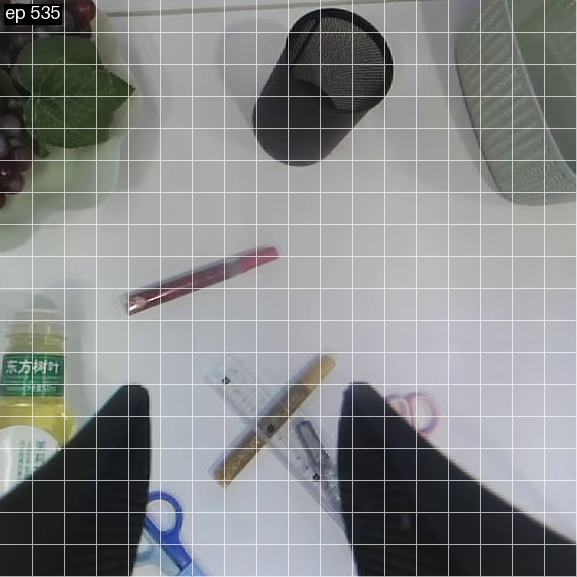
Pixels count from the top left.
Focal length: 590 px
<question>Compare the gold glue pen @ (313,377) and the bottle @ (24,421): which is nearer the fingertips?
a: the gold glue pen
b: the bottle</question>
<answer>b</answer>
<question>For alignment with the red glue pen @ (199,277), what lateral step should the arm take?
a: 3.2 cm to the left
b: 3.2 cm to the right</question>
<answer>a</answer>
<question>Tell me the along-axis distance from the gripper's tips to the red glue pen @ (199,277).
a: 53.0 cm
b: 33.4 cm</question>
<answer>b</answer>
